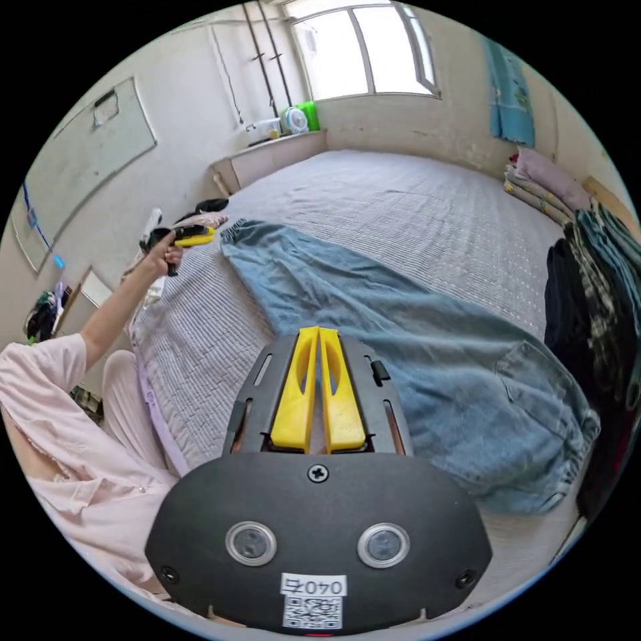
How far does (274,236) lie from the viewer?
392mm

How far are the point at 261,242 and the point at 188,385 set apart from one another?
0.337 metres

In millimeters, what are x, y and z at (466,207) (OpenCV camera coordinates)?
(456, -370, 399)

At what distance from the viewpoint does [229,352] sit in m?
0.271

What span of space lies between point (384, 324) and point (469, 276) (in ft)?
0.673

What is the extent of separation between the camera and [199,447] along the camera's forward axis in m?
0.204

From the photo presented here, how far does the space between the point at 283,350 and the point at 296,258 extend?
28.3 centimetres

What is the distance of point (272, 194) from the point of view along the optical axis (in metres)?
0.634

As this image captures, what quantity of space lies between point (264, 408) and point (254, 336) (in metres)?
0.226

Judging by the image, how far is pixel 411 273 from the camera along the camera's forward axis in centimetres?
29.1

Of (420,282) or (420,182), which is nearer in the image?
(420,282)

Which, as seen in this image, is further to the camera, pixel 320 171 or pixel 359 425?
pixel 320 171

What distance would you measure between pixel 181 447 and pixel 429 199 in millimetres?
840

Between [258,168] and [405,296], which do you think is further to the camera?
[258,168]

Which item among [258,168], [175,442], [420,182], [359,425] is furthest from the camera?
[258,168]

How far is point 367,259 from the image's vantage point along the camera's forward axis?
312mm

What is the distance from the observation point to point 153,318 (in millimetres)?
359

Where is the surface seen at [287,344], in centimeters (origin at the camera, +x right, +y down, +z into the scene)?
(-1.7, 0.8, 9.9)

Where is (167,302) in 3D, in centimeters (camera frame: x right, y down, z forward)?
(-37.8, -6.5, 38.0)

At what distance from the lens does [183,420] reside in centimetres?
22.8

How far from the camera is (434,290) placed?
0.865 ft

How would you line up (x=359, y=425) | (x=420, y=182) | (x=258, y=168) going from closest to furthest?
(x=359, y=425), (x=420, y=182), (x=258, y=168)

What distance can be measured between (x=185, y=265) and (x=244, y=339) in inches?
15.28
